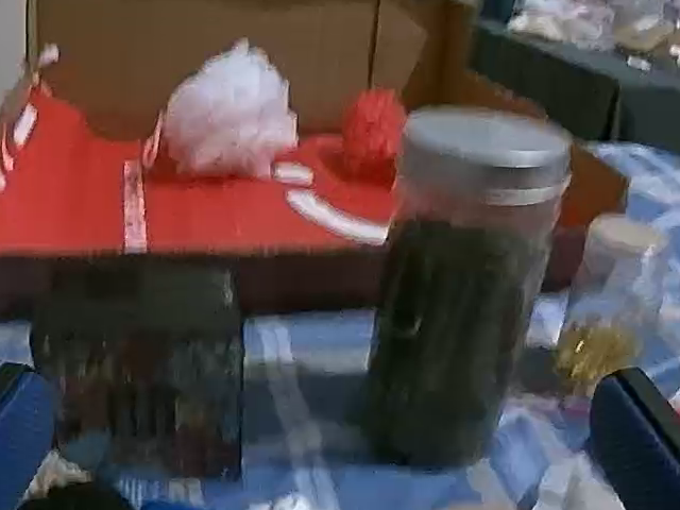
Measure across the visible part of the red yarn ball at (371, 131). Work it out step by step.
True span ≈ 7.5 cm
Opposite edges: (362, 180), (380, 89)
Span in pixels = √((380 − 362)² + (180 − 89)²) = 93 px
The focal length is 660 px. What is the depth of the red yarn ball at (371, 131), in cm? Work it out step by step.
Depth = focal length × true span ÷ span in pixels = 660 × 7.5 ÷ 93 = 53.2 cm
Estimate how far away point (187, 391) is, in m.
0.20
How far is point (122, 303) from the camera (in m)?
0.21
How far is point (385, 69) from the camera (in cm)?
56.4
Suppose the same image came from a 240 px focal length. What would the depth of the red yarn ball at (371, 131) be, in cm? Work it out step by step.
Depth = focal length × true span ÷ span in pixels = 240 × 7.5 ÷ 93 = 19.4 cm
